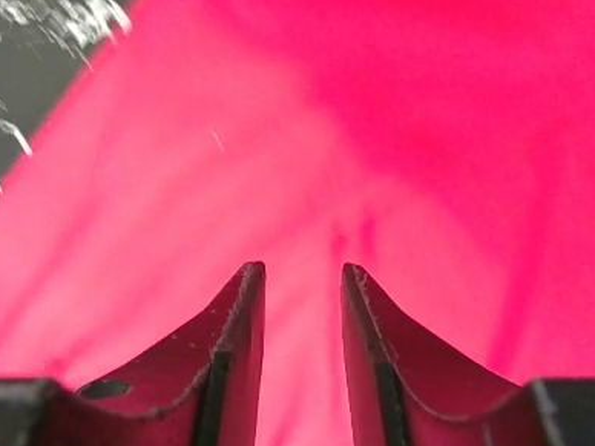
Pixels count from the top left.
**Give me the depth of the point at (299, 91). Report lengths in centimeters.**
I'd estimate 23.3 cm.

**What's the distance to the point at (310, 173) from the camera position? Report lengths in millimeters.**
Maybe 248 mm.

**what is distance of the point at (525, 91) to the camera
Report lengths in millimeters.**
Around 203 mm.

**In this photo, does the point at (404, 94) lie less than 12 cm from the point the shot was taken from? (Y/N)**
N

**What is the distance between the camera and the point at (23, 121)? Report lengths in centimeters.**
The point at (23, 121) sits about 30.1 cm away.

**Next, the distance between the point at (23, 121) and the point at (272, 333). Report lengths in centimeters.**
I get 16.3 cm.

